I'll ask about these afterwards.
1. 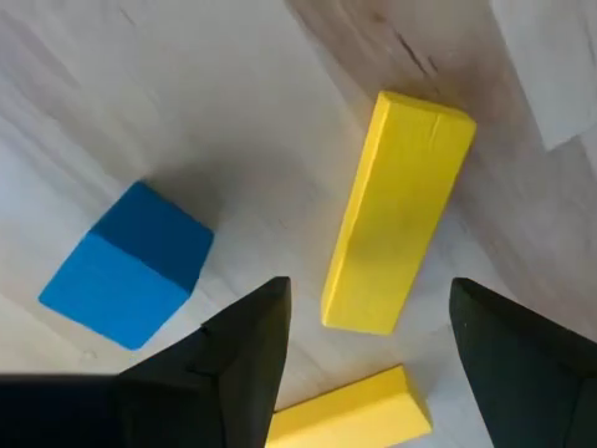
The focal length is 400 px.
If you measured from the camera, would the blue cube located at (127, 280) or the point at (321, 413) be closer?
Should be the blue cube located at (127, 280).

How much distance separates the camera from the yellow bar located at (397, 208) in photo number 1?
10.6cm.

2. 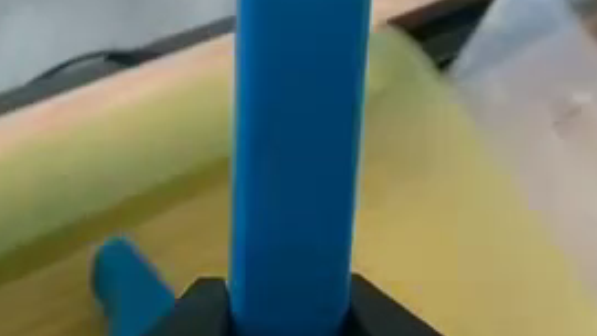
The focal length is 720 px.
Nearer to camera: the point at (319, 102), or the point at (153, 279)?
The point at (319, 102), by the look of it.

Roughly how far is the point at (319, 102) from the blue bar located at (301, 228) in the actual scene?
About 1.5cm.

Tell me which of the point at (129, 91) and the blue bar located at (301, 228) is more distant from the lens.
My answer is the point at (129, 91).

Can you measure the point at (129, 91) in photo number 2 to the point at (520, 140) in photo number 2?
15.5cm

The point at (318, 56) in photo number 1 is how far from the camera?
Roughly 10.4cm.

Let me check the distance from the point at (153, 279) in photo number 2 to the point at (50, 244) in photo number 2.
Roughly 3.8cm.

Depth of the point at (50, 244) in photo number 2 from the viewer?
Roughly 19.4cm.

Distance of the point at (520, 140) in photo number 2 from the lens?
27.2cm or so.

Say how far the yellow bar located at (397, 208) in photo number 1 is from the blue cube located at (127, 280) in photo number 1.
About 7.2cm apart.

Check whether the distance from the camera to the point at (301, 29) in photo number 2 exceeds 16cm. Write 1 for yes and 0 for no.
0

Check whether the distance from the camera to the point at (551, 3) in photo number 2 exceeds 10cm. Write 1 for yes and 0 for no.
1

